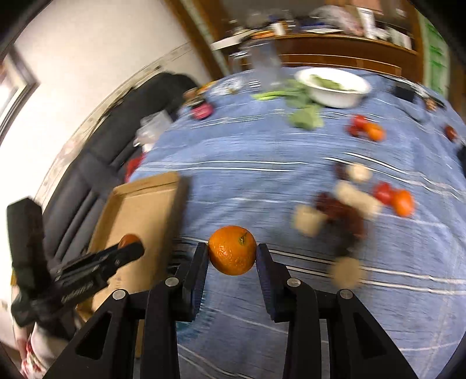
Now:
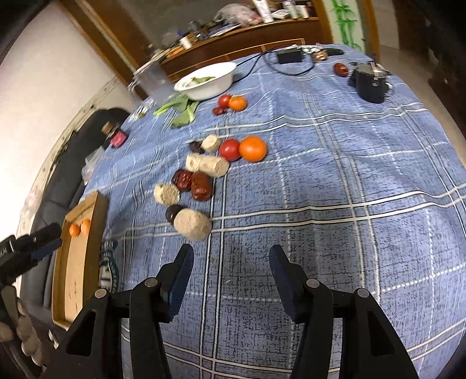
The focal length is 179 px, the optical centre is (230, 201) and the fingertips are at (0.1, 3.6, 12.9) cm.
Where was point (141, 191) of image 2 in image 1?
[259, 198]
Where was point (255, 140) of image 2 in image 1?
[408, 195]
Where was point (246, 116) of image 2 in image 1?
[387, 155]
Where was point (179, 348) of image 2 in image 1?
out of view
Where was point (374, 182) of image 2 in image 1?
out of view
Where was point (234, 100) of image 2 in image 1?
[374, 128]
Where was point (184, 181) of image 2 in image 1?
[337, 213]
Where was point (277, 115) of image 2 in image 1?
[415, 169]
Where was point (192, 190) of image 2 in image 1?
[344, 227]
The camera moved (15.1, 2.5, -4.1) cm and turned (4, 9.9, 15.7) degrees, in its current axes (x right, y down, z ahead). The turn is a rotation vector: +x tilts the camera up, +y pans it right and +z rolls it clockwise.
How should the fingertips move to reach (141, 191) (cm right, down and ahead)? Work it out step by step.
Match in image 1: (259, 198)
Lens distortion: too large to triangulate
Depth by eye ≈ 28.3 cm
Right of the camera ≈ -15.3 cm
Down from the camera ≈ -1.6 cm
From the fingertips = (right, down, depth) - fingertips = (-15.3, -1.6, 28.3) - (0.1, 3.6, 12.9) = (-15.4, -5.2, 15.4) cm
Would the fingertips close on that exact spot? no
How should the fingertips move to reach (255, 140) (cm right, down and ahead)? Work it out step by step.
Match in image 1: (408, 195)
Lens distortion: too large to triangulate
Depth by eye ≈ 20.9 cm
Right of the camera ≈ 3.1 cm
Down from the camera ≈ -7.4 cm
From the fingertips = (right, down, depth) - fingertips = (3.1, -7.4, 20.9) - (0.1, 3.6, 12.9) = (3.0, -11.0, 8.0) cm
Would the fingertips close on that exact spot? no
